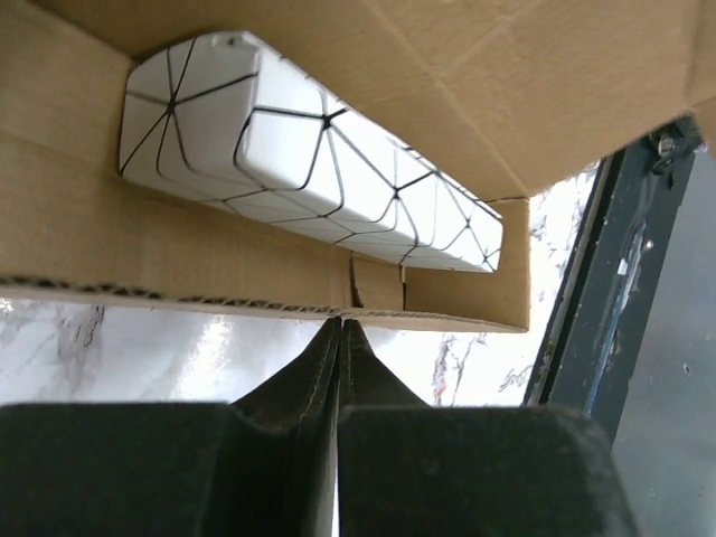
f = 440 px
Could you estimate how much farther the spot at (455, 209) is from the camera than the spot at (141, 55)?
(A) 6 cm (B) 12 cm (C) 2 cm (D) 3 cm
(A)
Camera-to-white patterned pack at (319, 167) range?
(A) 17 cm (B) 11 cm (C) 7 cm
(B)
Compute the depth of the express box at (168, 252) in camera coordinates.
(A) 6 cm (B) 12 cm (C) 3 cm (D) 25 cm
(B)
I want the one farther from the camera, the spot at (612, 247) or the spot at (1, 286).
(A) the spot at (1, 286) (B) the spot at (612, 247)
(B)
Which of the two, the spot at (520, 204) or the spot at (622, 58), is further from the camera?
(A) the spot at (622, 58) (B) the spot at (520, 204)
(B)
How distant is the express box at (168, 252) from the white patterned pack at (319, 167)?
(A) 9 cm (B) 5 cm
(B)
Estimate how far from the lens the spot at (110, 351) is.
(A) 29 cm (B) 18 cm
(B)
